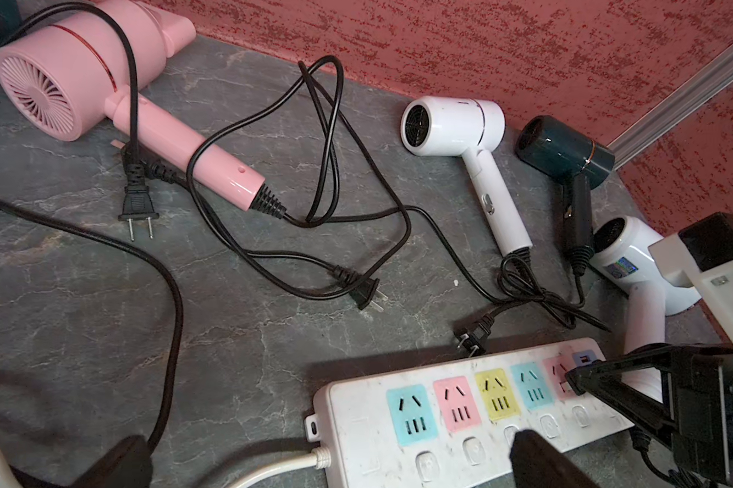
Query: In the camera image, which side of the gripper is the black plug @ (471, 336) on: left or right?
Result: right
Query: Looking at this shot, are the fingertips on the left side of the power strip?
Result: Yep.
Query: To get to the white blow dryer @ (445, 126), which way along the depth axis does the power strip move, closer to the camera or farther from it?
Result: farther
